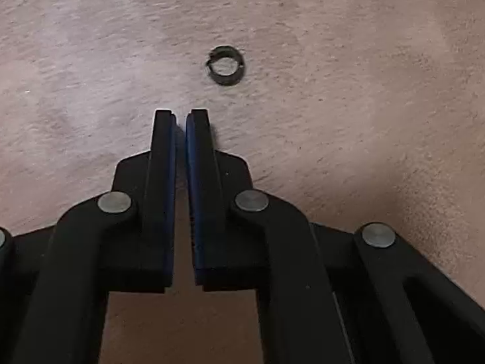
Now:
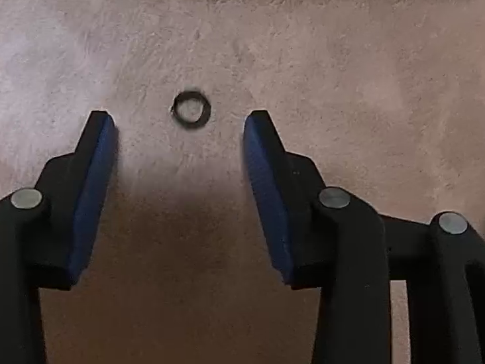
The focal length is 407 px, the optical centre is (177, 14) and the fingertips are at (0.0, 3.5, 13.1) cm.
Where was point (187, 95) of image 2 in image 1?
[221, 52]
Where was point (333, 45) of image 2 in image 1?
out of view
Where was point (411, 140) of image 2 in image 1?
[458, 82]
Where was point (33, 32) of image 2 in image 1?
out of view
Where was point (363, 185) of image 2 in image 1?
[416, 131]
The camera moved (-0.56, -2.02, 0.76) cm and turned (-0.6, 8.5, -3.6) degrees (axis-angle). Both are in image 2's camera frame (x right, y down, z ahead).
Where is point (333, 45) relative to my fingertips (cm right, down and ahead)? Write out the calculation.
Same point in image 1: out of view, so can't triangulate
Estimated depth: about 15.7 cm
Right of the camera: about 6.4 cm
Down from the camera: about 1.3 cm
Offset = (right, down, depth) - fingertips = (6.4, 1.3, 15.7) - (0.0, 3.5, 13.1) = (6.4, -2.2, 2.6) cm
Between the fingers? no
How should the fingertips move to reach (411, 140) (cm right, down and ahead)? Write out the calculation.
Same point in image 1: (458, 82)
Lens distortion: too large to triangulate
Estimated depth: about 14.6 cm
Right of the camera: about 9.9 cm
Down from the camera: about 5.3 cm
Offset = (right, down, depth) - fingertips = (9.9, 5.3, 14.6) - (0.0, 3.5, 13.1) = (9.9, 1.8, 1.5) cm
Between the fingers? no
